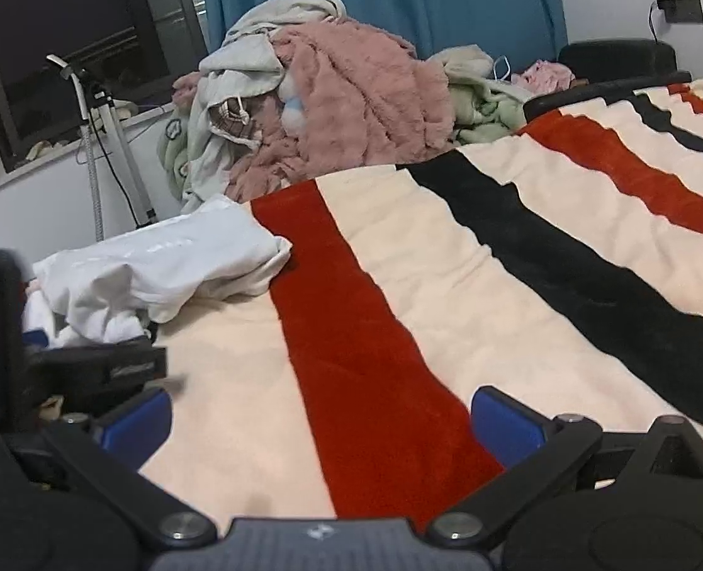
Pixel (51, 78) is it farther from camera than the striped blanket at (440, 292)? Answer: yes
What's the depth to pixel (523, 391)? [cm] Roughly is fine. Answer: ~26 cm
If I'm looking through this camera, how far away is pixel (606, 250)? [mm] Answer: ~377 mm
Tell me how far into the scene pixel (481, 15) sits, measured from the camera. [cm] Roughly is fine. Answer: ~160 cm
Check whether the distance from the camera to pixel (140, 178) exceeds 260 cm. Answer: no
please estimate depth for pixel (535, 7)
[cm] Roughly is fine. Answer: ~163 cm
